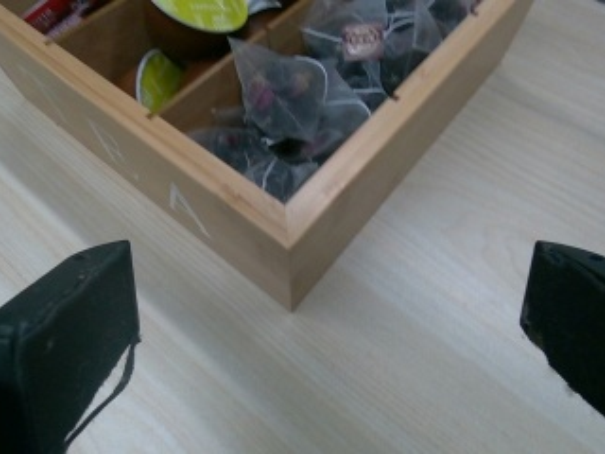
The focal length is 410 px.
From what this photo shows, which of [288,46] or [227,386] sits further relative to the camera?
[288,46]

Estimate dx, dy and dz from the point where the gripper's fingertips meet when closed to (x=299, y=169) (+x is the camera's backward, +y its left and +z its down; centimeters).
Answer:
(-6.5, 0.7, -3.1)

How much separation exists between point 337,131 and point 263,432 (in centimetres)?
13.4

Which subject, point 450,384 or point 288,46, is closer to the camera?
point 450,384

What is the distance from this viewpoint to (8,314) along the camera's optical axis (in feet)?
0.191

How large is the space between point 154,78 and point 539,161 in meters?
0.223

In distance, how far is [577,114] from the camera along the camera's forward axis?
265mm

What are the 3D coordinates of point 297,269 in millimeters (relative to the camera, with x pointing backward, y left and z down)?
(-161, 2, 17)

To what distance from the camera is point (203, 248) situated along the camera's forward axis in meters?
0.216

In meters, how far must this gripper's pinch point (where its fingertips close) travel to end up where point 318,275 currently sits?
0.090

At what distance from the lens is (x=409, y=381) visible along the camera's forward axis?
18.7cm

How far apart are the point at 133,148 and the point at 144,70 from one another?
4.8 centimetres

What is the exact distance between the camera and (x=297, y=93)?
189mm

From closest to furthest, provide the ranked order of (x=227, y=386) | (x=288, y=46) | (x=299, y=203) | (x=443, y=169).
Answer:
(x=299, y=203) < (x=227, y=386) < (x=288, y=46) < (x=443, y=169)

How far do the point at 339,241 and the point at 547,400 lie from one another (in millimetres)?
116

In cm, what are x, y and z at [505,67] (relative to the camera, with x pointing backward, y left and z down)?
(-28.4, -14.0, -11.0)

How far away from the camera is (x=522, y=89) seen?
0.900ft

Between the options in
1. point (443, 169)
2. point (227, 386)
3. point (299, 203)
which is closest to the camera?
point (299, 203)

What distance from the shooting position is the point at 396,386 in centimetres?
18.6

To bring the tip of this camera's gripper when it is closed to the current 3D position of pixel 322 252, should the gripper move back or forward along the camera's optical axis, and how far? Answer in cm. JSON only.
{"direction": "forward", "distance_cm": 6.5}

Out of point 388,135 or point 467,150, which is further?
point 467,150

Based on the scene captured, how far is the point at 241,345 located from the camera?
0.193 metres

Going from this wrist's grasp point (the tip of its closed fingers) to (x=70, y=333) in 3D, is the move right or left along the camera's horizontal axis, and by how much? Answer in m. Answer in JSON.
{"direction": "left", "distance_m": 0.043}

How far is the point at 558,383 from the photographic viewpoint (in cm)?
18.8

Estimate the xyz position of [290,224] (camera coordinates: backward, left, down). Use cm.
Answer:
(-14.1, 0.4, -0.1)

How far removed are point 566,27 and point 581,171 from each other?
0.438 ft

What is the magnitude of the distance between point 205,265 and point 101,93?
0.307ft
